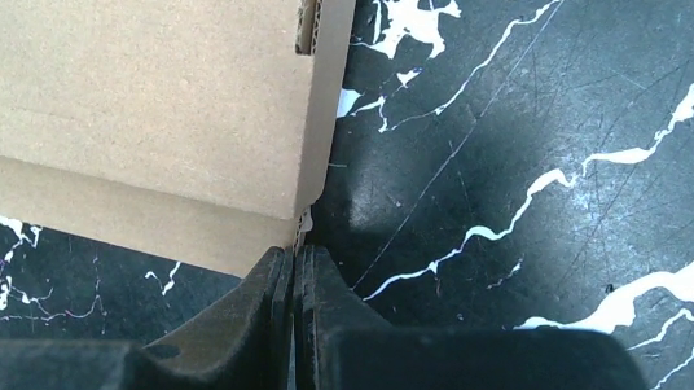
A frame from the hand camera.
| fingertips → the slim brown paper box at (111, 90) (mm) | 67 |
